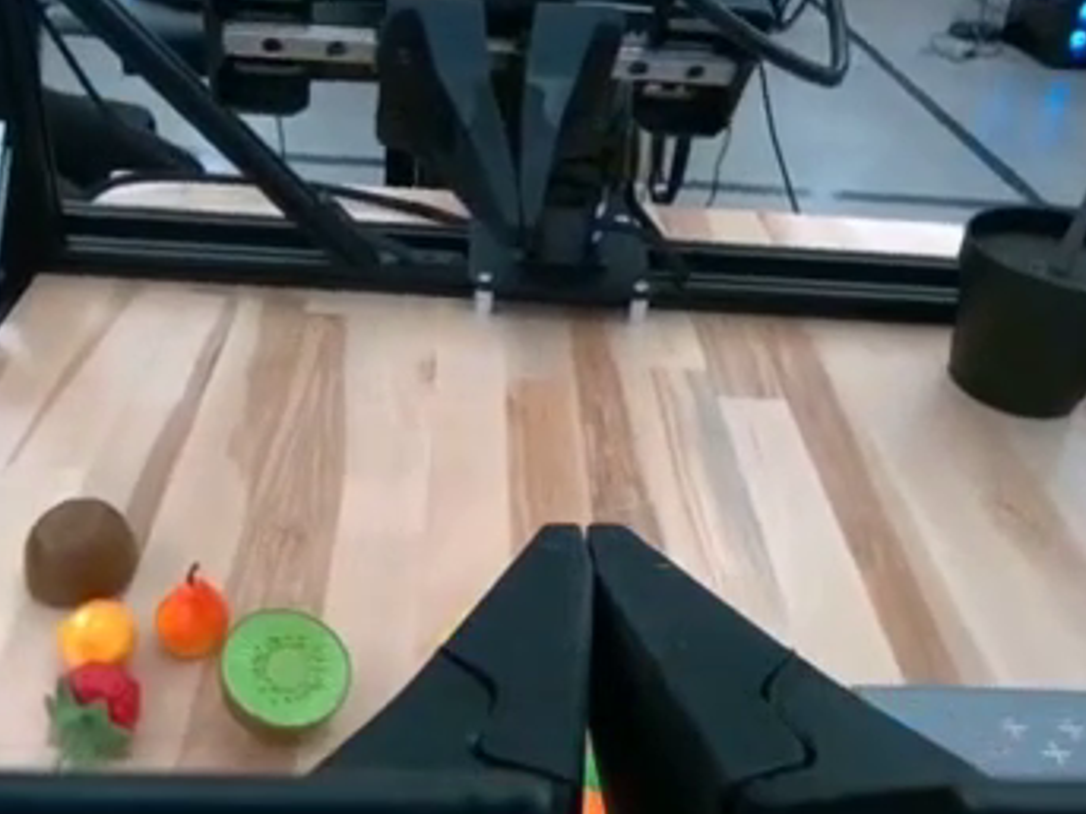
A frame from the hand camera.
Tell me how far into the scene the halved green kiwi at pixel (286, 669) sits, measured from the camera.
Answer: 15.7 in.
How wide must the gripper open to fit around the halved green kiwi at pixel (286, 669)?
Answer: 1.9 in.
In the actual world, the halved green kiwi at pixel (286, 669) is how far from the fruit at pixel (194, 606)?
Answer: 2.4 in.
